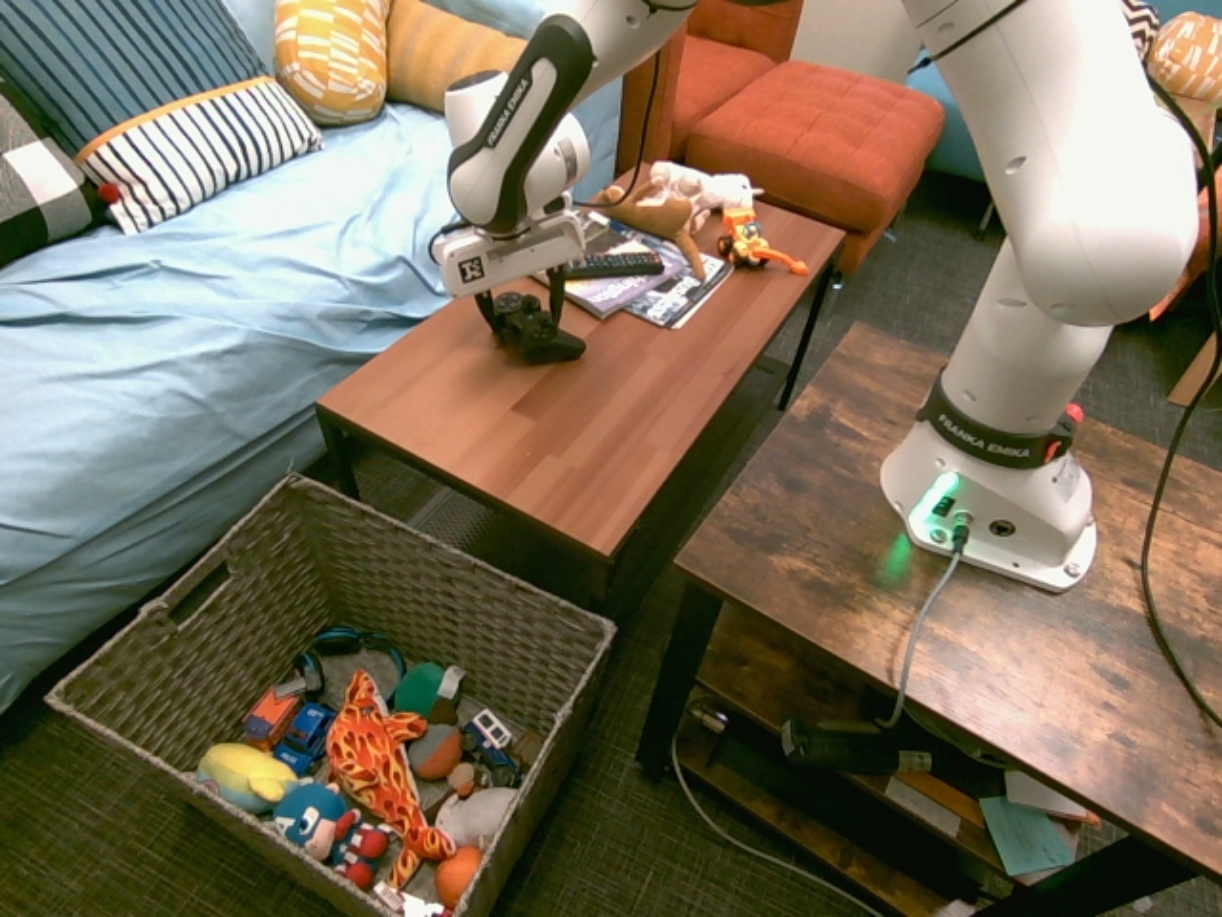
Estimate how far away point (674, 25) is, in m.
0.671
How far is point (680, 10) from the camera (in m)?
0.653
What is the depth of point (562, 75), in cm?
67.3
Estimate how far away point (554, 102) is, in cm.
69.2
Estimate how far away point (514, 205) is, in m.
0.785
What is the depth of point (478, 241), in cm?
95.9
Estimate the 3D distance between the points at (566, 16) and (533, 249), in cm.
36.5
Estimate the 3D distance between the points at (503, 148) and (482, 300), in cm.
29.8
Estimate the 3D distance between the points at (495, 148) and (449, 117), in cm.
15.0
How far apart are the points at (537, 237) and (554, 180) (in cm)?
17.1
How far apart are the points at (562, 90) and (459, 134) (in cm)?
22.5
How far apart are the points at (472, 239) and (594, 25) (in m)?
0.358
